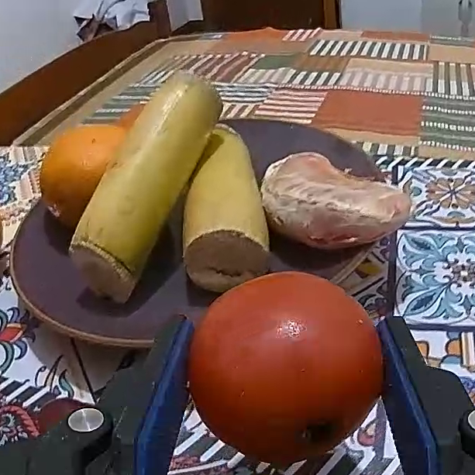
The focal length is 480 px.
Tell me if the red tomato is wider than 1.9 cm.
yes

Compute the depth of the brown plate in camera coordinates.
Roughly 20.4 cm.

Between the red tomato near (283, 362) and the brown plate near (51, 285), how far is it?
Roughly 15.1 cm.

